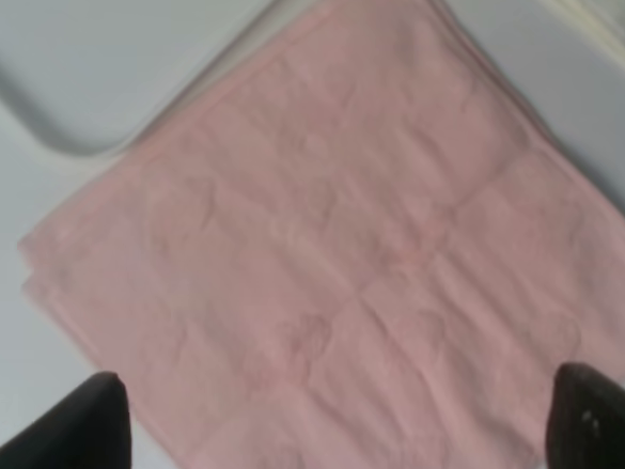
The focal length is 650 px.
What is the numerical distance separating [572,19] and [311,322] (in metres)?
0.211

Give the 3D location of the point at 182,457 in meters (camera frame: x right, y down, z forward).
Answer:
(-0.064, 0.110, 0.323)

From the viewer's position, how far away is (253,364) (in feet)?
1.056

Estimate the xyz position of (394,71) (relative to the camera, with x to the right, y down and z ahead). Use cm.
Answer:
(4.3, -8.6, 34.2)

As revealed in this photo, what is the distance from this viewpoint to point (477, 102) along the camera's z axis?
1.121 feet

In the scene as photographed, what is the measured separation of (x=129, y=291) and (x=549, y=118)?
235mm

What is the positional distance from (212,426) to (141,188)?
12.5 centimetres

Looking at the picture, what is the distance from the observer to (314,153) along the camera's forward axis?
334 mm

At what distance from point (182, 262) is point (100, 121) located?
85 millimetres

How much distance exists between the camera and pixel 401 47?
343 mm

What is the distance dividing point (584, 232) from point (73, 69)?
27.8 centimetres

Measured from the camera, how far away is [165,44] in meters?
0.342

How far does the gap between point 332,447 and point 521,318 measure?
0.113 m

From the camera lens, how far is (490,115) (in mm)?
342

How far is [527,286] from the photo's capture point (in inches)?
13.04

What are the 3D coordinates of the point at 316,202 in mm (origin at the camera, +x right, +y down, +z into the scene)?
(2, -16, 330)

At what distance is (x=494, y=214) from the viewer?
33.6 centimetres

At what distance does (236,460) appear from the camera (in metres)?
0.321
